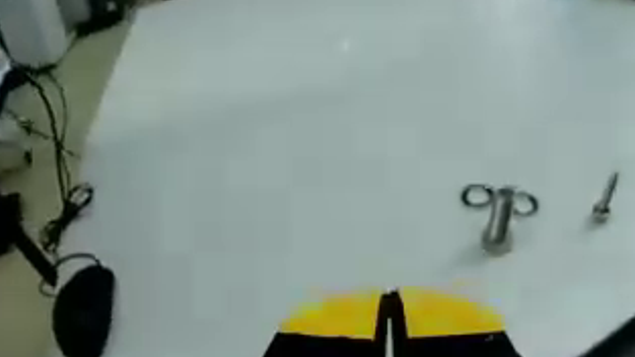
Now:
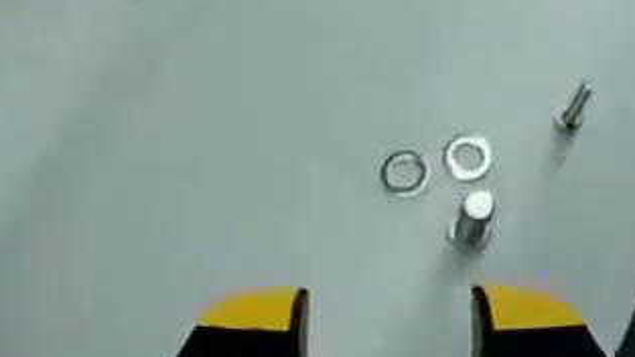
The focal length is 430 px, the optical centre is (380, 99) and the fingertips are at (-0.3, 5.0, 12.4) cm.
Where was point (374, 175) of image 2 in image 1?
[456, 192]
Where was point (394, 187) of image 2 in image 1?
[468, 202]
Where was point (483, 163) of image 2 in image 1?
[534, 208]
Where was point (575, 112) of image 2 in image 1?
[607, 198]
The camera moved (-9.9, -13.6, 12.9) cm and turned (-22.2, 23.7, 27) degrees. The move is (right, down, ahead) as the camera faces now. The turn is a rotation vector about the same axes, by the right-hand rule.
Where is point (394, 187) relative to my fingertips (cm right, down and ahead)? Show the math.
In image 1: (468, 202)
Lens distortion: small
Without the rotation = (468, 202) rotated by (22.2, -23.7, -27) degrees = (289, 28)
Parallax in y = 28 - 187 = -159 px
Pixels from centre = 28 - 99 = -71 px
Depth = (focal length · move down - pixels from centre · move ahead) / parallax = (430 · (-13.6) - (-71) · 12.9) / (-159) = (-5848 - (-915.9)) / (-159) = -4932.1 / (-159) = 31.0 cm
Right of the camera ≈ 1.0 cm
Down from the camera ≈ 6.5 cm
From the fingertips = (right, down, depth) - fingertips = (1.0, 6.5, 31.0) - (-0.3, 5.0, 12.4) = (1.3, 1.5, 18.6) cm
Between the fingers? no
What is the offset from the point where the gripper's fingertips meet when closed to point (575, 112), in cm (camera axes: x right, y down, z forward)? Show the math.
In image 1: (607, 198)
Lens distortion: too large to triangulate
Estimated depth ≈ 28.7 cm
Right of the camera ≈ 14.0 cm
Down from the camera ≈ 1.0 cm
From the fingertips = (right, down, depth) - fingertips = (14.0, 1.0, 28.7) - (-0.3, 5.0, 12.4) = (14.3, -4.0, 16.3) cm
Between the fingers? no
